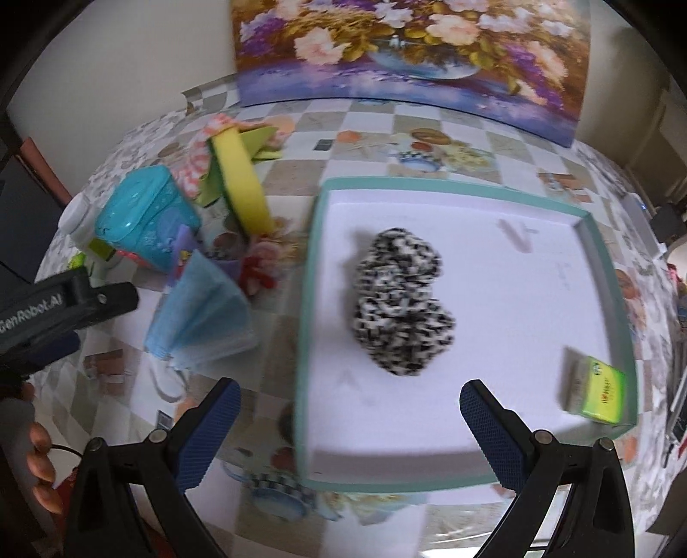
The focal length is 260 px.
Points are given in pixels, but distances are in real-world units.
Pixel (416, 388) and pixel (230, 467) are 14.9 centimeters apart.
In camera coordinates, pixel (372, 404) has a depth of 16.7 centimeters.
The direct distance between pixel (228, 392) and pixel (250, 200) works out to 13.4 centimeters.
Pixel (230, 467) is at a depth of 15.5 centimeters.
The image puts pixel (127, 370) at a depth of 18.6 centimeters.
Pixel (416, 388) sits 16.9 centimeters from the camera.
